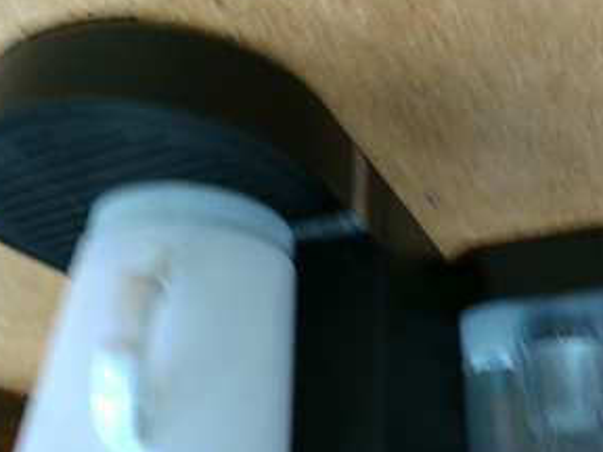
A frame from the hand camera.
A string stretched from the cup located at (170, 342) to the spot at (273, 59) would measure 0.082 m.
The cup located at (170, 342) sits 0.159 m from the camera.
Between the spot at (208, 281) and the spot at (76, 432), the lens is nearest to the spot at (76, 432).
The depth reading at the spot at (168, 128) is 0.160 m.
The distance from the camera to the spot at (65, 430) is 0.150 m.
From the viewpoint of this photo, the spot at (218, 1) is 0.162 m away.
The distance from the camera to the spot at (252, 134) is 0.163 m.
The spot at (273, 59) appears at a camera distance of 0.179 m.
